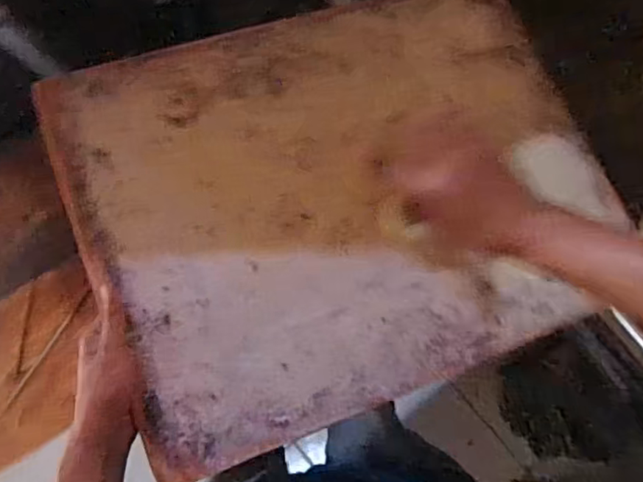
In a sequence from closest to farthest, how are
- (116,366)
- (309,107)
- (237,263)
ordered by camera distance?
(116,366)
(237,263)
(309,107)

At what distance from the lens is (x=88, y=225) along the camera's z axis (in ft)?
1.815

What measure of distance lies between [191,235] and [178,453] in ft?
0.686

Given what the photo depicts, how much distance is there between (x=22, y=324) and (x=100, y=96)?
1.677ft

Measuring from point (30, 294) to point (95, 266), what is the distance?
0.467 meters

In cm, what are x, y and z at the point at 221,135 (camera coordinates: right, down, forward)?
(-11.1, -11.7, 61.7)

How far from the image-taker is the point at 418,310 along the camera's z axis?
64.1cm

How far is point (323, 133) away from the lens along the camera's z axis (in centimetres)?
65.4

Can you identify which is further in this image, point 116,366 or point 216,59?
point 216,59

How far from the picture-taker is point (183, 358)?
55.9 cm

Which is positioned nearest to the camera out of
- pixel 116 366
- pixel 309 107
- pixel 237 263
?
pixel 116 366

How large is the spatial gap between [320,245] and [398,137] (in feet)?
0.512

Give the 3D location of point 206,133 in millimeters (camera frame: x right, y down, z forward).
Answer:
(-127, -119, 614)

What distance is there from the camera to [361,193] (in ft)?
2.124

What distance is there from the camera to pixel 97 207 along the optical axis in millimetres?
560

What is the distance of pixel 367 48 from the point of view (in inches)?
27.55

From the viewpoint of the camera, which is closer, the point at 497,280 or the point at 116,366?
the point at 116,366

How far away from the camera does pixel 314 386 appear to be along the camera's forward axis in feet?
1.944

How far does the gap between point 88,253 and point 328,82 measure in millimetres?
335

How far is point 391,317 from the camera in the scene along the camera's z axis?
2.065ft

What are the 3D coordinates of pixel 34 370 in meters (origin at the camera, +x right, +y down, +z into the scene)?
(-0.477, 0.216, 0.909)

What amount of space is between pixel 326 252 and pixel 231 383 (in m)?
0.166

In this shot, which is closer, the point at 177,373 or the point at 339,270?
the point at 177,373
